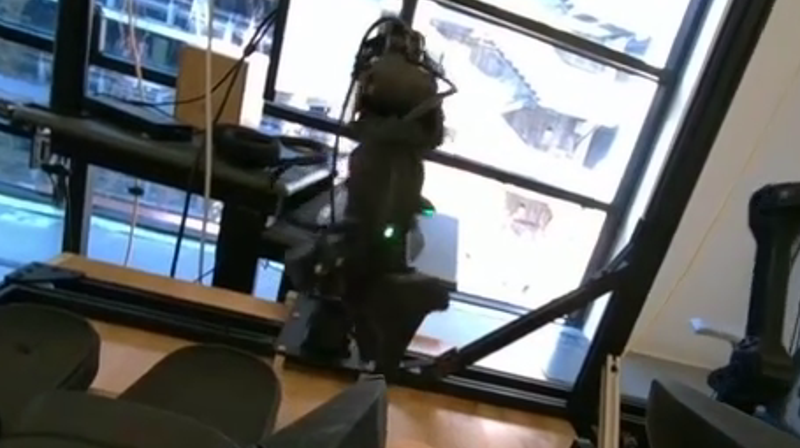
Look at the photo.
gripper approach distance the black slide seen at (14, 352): 17.1 cm.
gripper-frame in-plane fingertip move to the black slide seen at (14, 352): Left 24.3 cm, down 7.0 cm.
